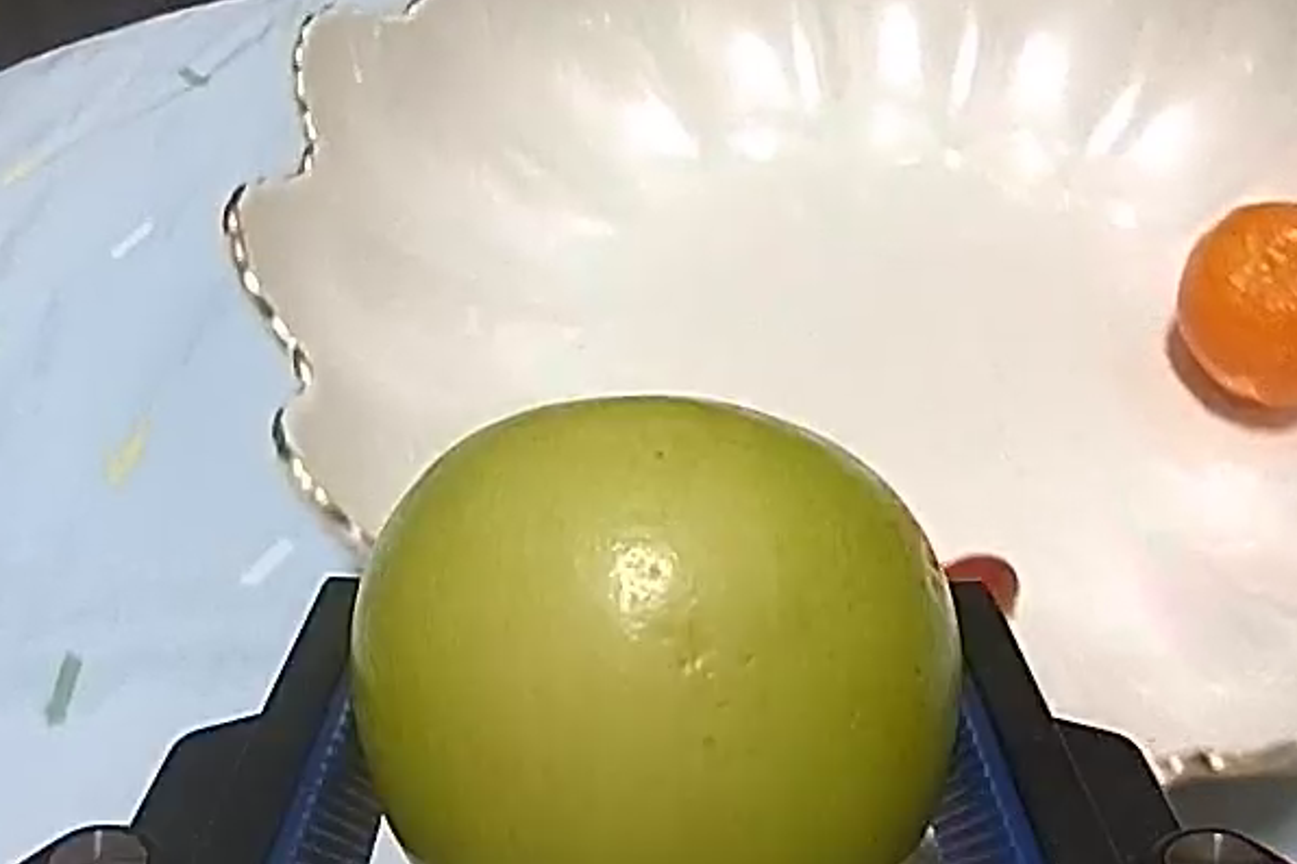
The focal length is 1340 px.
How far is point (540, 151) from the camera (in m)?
0.33
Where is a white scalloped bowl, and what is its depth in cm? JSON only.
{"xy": [867, 142], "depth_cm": 35.6}
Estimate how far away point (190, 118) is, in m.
0.38
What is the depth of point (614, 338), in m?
0.31
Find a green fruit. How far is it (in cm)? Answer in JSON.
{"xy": [649, 643], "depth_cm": 8.0}
